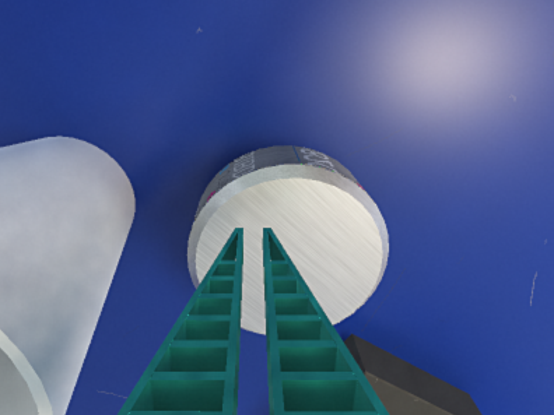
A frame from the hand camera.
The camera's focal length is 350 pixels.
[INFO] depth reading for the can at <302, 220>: 5.5 inches
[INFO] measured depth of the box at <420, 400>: 7.9 inches
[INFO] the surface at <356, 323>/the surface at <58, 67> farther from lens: the surface at <356, 323>
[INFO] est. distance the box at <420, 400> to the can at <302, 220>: 5.3 inches
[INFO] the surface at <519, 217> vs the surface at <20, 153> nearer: the surface at <20, 153>
